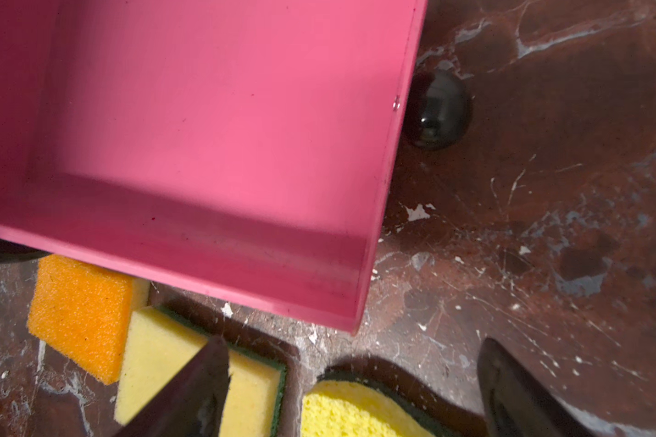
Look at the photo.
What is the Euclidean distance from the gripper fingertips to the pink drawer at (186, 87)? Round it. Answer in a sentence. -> The gap from the gripper tips to the pink drawer at (186, 87) is around 0.13 m.
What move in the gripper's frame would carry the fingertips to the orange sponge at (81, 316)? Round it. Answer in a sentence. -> The TCP reaches the orange sponge at (81, 316) after a tool-frame translation of 0.21 m to the left, 0.11 m down and 0.10 m forward.
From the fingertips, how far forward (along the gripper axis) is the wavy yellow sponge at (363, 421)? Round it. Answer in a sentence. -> The forward offset of the wavy yellow sponge at (363, 421) from the gripper's fingertips along the tool axis is 0.02 m.
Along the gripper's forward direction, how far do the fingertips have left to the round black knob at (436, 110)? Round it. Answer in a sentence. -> Looking down the gripper's axis, the fingertips are behind the round black knob at (436, 110) by 0.05 m.
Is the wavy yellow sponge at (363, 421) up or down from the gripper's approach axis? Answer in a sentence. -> To aim directly at the wavy yellow sponge at (363, 421), the end effector must shift, in its own frame, down.
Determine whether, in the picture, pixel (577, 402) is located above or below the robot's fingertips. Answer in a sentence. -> Pixel (577, 402) appears below the robot's fingertips in the picture.
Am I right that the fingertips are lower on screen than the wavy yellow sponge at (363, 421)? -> No.
